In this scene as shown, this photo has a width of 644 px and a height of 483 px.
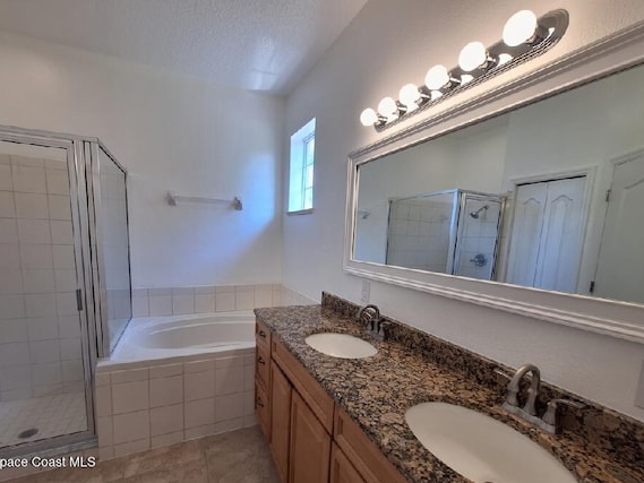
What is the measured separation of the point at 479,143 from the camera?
109cm

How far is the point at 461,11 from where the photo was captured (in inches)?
43.9

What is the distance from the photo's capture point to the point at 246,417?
1.94 m

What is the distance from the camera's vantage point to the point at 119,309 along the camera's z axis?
6.54 ft

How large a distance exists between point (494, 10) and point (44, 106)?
9.33 feet

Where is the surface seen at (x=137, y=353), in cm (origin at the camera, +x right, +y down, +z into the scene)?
(-121, 73, 174)

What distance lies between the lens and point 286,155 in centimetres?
278

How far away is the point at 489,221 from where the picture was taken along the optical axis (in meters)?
1.06

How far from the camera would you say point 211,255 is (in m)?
2.64

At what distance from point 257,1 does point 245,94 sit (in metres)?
1.12

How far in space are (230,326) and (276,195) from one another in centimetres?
138

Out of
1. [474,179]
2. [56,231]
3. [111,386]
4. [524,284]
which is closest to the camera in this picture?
[524,284]

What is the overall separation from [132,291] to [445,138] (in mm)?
2603

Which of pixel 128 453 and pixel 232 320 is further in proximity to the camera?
pixel 232 320

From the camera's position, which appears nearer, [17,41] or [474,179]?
[474,179]

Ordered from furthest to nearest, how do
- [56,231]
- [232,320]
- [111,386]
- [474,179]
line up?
[232,320] > [56,231] > [111,386] > [474,179]

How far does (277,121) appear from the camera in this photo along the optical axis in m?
2.79

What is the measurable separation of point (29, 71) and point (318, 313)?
8.90ft

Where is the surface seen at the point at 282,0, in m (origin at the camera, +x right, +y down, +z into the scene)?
(-0.24, -1.38, 1.58)

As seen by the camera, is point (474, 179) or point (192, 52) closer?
point (474, 179)

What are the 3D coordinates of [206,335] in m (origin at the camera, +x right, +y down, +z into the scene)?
(-1.08, 0.87, 2.51)

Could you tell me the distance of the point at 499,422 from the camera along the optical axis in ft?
2.64

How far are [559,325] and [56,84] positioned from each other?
10.7ft
